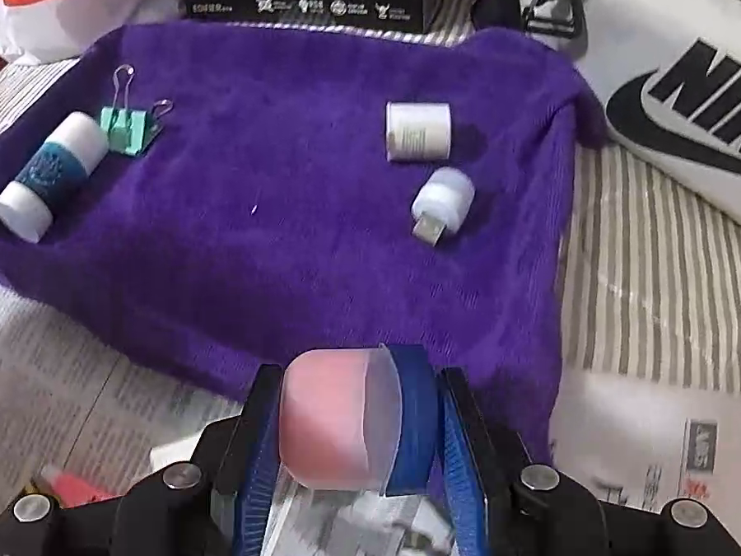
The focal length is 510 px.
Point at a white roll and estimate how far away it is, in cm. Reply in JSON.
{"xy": [417, 129], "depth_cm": 24.0}
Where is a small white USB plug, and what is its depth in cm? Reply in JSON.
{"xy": [441, 205], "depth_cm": 21.4}
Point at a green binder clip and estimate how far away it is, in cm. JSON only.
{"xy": [119, 125], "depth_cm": 28.2}
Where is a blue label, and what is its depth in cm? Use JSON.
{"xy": [47, 178], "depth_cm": 23.8}
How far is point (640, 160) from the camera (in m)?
0.26
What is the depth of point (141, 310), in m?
0.18
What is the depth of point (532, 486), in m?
0.07
